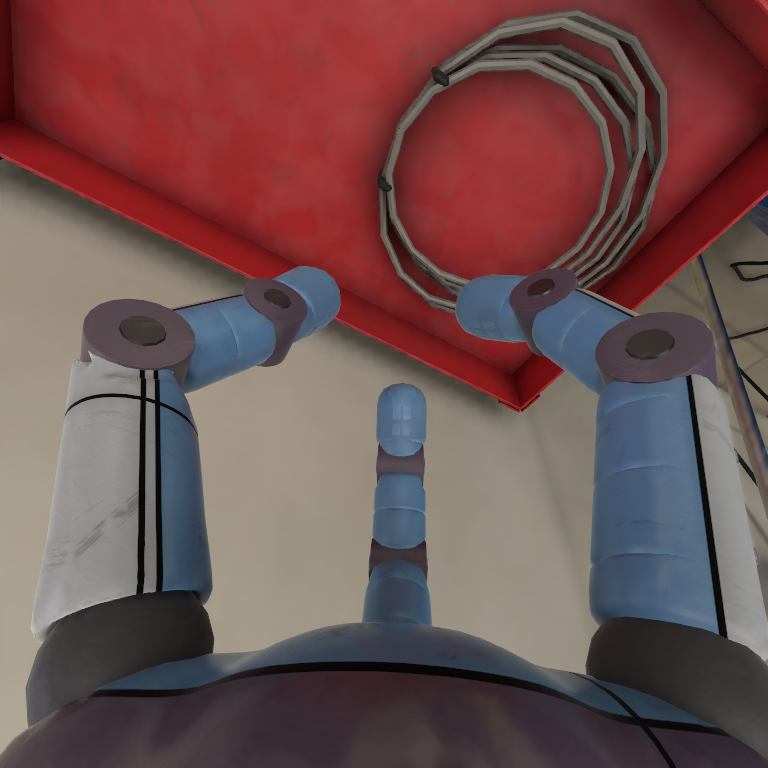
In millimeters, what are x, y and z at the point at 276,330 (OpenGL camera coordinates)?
(-26, 13, -98)

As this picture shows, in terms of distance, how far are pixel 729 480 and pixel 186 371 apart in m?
0.089

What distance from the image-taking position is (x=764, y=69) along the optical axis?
0.363 m

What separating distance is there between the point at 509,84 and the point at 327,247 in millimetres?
243

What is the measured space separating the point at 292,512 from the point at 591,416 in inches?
24.50

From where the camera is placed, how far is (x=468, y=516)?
43.1 cm

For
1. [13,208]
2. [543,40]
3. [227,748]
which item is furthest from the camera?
[13,208]

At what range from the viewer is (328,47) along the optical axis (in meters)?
0.369

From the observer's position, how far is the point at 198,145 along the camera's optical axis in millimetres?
427

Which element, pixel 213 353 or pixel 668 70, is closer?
pixel 213 353

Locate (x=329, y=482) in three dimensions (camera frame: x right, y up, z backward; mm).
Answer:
(-49, -89, -371)

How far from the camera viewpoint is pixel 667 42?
0.355m

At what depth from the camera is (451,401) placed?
55.6 cm

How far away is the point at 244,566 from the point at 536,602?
28.4 cm

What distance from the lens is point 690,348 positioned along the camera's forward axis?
0.067 metres

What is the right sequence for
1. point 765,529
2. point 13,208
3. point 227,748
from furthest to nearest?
point 765,529 > point 13,208 > point 227,748

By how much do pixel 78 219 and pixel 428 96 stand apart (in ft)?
1.223

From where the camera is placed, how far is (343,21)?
35.7 centimetres

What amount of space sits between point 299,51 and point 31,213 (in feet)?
0.990

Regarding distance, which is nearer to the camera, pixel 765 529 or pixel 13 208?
pixel 13 208

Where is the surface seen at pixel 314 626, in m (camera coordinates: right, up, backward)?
(-0.048, -0.169, -0.286)

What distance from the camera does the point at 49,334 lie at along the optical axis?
1.080 feet

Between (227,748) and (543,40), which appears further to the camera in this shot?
(543,40)
